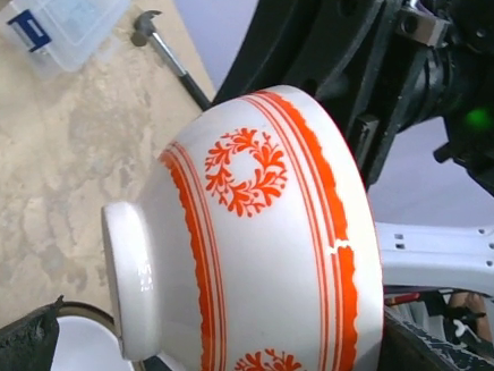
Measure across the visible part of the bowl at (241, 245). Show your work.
Physical span ~ 6.9 cm
Opposite edges: (109, 282), (378, 246)
Span in the image = sqrt((378 - 109)**2 + (282 - 246)**2) = 271 px
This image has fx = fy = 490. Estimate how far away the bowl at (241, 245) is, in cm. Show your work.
Distance = focal length * physical span / span in the image = 490 * 6.9 / 271 = 12.5 cm
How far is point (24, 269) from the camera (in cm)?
34.8
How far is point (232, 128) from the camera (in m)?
0.126
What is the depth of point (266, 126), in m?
0.123
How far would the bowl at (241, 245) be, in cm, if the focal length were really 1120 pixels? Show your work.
Distance = focal length * physical span / span in the image = 1120 * 6.9 / 271 = 28.5 cm
